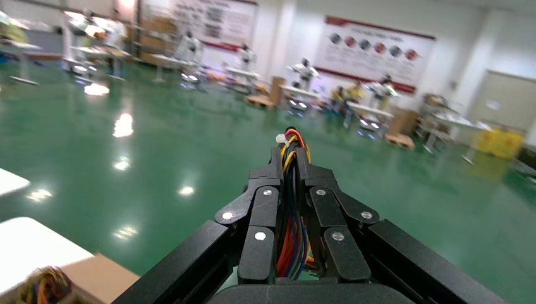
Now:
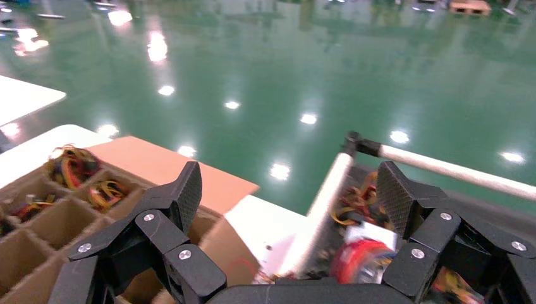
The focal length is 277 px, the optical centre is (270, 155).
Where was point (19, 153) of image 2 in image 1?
out of view
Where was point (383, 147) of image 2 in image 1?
hidden
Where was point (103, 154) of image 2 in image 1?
[77, 275]
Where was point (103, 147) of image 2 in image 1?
[75, 268]
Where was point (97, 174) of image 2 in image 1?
[67, 298]
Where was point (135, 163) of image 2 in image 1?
[104, 286]
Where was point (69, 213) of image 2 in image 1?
out of view
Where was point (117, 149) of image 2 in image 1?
[88, 271]
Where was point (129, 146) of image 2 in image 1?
[100, 267]
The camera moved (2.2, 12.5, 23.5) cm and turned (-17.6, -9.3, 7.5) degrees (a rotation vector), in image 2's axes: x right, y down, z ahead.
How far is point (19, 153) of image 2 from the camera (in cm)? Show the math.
In image 1: out of view, so can't triangulate
Depth ≈ 96.8 cm
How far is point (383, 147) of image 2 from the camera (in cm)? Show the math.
In image 1: hidden, so can't triangulate
Depth ≈ 58.4 cm
